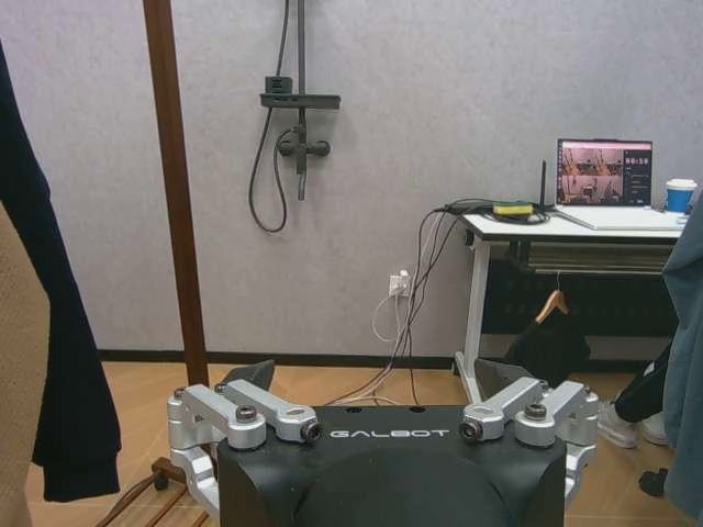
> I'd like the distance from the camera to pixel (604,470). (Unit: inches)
53 inches.
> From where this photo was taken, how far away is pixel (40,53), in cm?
157 centimeters.
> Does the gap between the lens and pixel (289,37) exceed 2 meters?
No.
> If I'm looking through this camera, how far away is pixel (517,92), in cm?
158 centimeters.
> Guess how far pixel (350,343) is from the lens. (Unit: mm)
1898 millimeters.
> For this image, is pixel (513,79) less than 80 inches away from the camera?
Yes.
